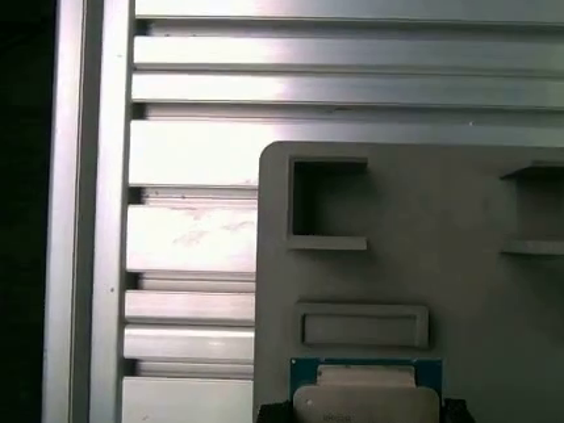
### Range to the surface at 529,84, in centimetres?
23.2 centimetres

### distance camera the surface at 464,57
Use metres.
0.237 metres

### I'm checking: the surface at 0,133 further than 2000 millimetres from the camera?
Nope

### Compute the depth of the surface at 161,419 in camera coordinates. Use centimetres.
24.5 centimetres

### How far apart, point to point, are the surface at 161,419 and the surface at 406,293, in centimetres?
12.7 centimetres

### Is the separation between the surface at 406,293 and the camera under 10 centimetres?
Nope

